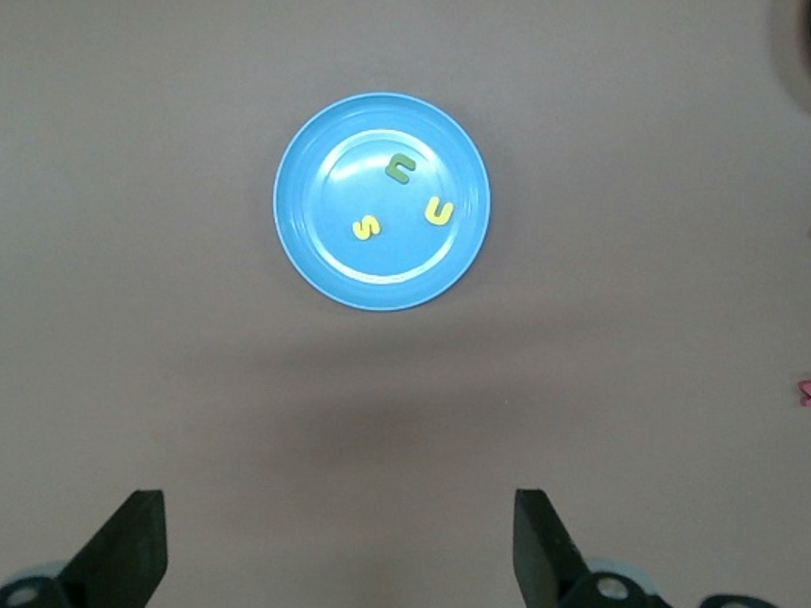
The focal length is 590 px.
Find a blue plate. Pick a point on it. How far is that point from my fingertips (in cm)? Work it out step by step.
Where the fingertips would meet: pixel (341, 502), depth ≈ 16.4 cm
Blue plate: pixel (382, 187), depth ≈ 55.5 cm
Ahead = object depth - fingertip depth = 55.5 - 16.4 = 39.1 cm
Right of the fingertips ≈ 1.4 cm
Down from the fingertips ≈ -14.8 cm
Distance = √(ahead² + right² + down²) = √(39.1² + 1.4² + (-14.8)²) = 41.8 cm
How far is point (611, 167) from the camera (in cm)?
54.9
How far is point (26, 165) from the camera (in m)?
0.572
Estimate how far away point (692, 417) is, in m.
0.576
